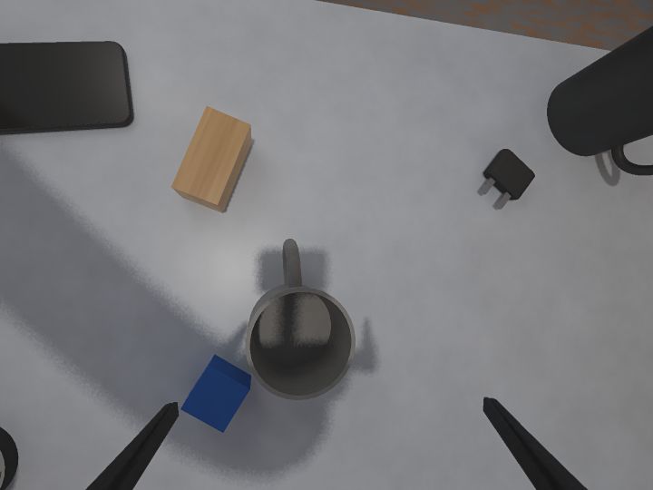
- Tool tip moves 100 millimetres along its heading. Still short of the mug at <298, 337> afterwards?
- yes
- I'm teleoperating. How do I nudge the gripper in its own frame to get to the phone at <63, 86>? A rough figure will do. Spell it out.
- two hundred thirteen millimetres to the left, one hundred forty-two millimetres up, two hundred seven millimetres forward
- What depth does the camera see the plug at <507, 177> at? A rough figure will do. Spell it out.
- three hundred fifty-one millimetres
- What's the lateral misalignment of the mug at <298, 337> relative to the jaws? A rough figure will do. Spell it out.
- twenty-six millimetres to the left
- How far should you strafe to line up with the block at <213, 160>? A rough figure will do. Spell it out.
- eighty-eight millimetres to the left
